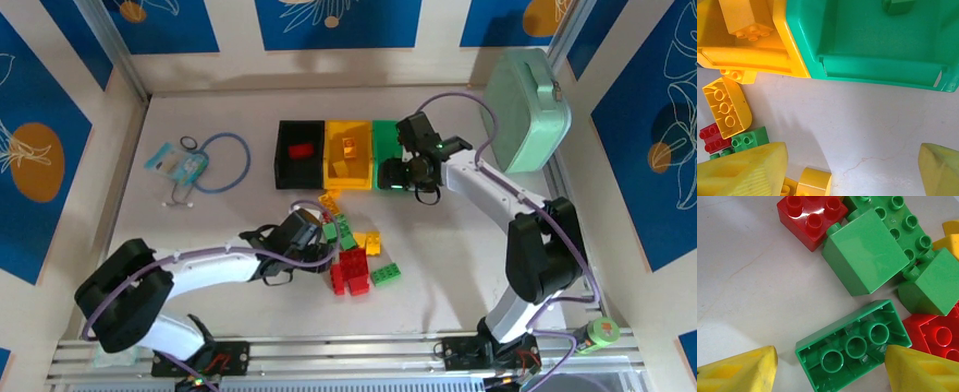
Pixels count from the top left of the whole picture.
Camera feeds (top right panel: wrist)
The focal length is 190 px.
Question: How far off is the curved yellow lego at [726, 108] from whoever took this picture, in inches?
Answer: 8.3 inches.

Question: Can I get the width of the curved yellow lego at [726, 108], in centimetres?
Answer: 3.8 centimetres.

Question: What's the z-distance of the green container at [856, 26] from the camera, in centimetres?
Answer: 18.9 centimetres.

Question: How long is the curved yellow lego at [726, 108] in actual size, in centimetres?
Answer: 6.5 centimetres.

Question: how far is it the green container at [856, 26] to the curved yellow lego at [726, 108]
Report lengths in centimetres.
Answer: 17.0 centimetres.

